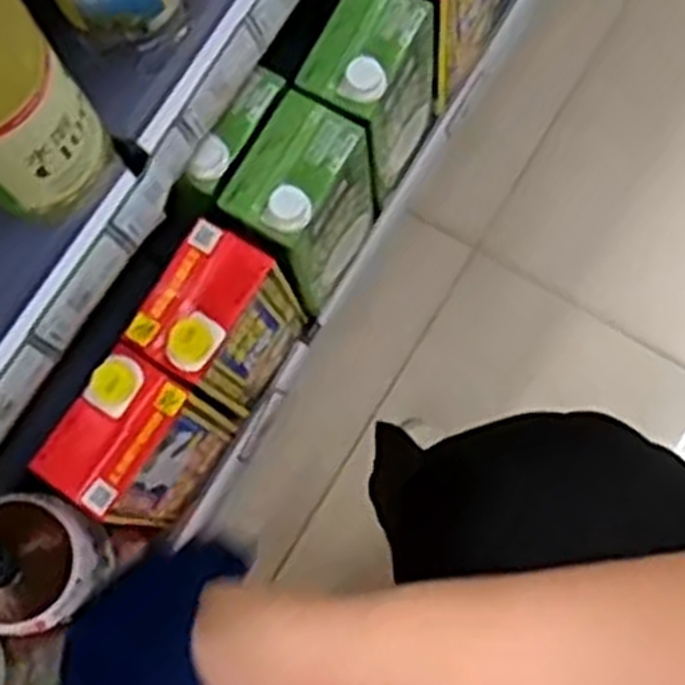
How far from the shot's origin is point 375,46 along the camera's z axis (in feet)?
2.196

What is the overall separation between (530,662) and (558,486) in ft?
0.421

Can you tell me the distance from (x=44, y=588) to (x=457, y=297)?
460 mm

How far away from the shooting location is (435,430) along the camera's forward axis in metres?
0.946

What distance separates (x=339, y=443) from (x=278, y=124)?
0.370 metres

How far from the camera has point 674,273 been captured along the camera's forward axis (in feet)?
3.365

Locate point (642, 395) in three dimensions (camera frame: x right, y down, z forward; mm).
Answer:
(270, 48, 938)

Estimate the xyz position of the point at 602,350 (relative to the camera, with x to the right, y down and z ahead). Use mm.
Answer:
(236, 7, 945)

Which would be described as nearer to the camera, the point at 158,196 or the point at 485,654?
the point at 485,654

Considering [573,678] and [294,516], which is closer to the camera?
[573,678]

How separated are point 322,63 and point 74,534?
0.336 metres

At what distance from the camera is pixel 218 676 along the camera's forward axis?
1.352 ft

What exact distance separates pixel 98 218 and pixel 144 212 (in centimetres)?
2.4

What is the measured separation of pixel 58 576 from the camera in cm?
63.3

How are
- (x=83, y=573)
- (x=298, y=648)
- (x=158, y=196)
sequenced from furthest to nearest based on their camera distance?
(x=83, y=573), (x=158, y=196), (x=298, y=648)

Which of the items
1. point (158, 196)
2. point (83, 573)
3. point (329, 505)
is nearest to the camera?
point (158, 196)

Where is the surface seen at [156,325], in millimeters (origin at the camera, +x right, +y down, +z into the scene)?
(-114, -11, 651)

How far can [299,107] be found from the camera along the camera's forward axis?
0.673 metres

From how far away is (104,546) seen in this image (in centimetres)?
69.5

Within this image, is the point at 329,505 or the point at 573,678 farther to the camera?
the point at 329,505

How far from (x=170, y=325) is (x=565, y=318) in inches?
16.97

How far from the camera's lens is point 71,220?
521 mm

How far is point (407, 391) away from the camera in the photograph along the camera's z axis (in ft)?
3.112
